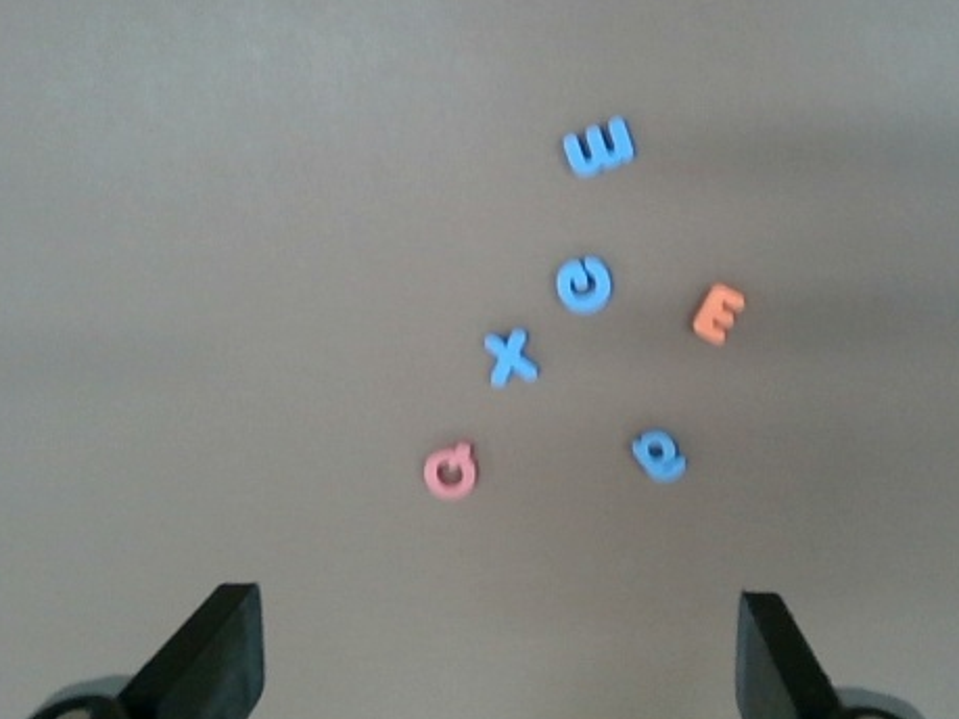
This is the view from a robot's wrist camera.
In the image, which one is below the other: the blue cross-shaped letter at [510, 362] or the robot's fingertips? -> The robot's fingertips appear below the blue cross-shaped letter at [510, 362] in the image.
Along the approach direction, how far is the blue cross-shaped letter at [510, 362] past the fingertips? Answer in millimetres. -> The blue cross-shaped letter at [510, 362] is 341 mm ahead.
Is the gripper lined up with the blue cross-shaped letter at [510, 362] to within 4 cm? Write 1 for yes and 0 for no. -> 1
